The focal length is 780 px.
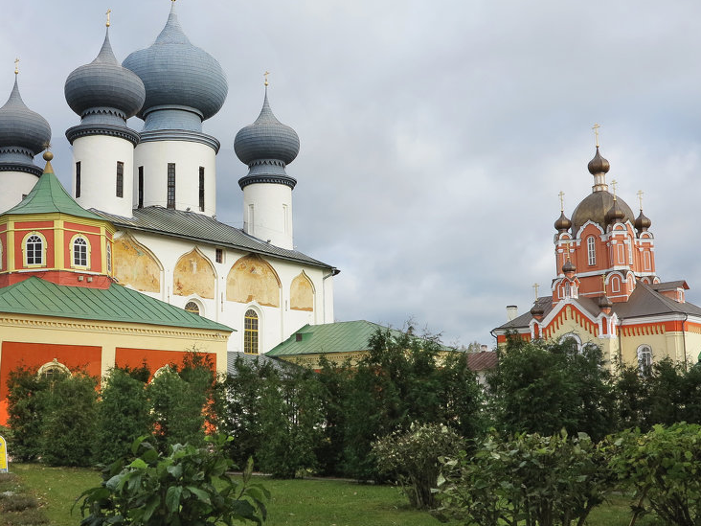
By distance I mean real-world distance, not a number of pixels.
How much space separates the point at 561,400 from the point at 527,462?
314 inches

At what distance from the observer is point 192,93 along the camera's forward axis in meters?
36.1

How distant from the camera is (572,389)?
12971mm

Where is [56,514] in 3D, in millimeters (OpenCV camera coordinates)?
(-3682, 3146, 9412)

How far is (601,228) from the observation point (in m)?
49.7

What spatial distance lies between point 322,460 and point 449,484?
32.7 feet

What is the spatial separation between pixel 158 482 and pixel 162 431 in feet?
40.4

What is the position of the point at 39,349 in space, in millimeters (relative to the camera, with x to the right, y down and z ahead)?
(-8833, 2443, 21492)

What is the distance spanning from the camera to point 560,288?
47.5 m

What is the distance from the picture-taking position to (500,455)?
18.0 ft

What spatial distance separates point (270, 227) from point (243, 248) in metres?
5.54

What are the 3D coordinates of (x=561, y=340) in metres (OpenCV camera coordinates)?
(4.06, 1.51, 15.22)

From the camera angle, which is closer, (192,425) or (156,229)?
(192,425)

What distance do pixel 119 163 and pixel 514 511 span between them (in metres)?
29.4

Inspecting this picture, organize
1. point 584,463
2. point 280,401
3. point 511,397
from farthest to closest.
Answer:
point 280,401, point 511,397, point 584,463

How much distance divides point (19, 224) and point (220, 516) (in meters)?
23.2

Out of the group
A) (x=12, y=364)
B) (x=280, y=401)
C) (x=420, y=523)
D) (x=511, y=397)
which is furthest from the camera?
(x=12, y=364)

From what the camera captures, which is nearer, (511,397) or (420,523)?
(420,523)

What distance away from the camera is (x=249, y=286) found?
34.1 m

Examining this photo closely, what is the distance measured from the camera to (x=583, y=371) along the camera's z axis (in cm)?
1380

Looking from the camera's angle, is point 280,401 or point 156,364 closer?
point 280,401

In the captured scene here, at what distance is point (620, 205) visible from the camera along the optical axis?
5053cm

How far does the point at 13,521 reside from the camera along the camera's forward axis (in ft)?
28.7
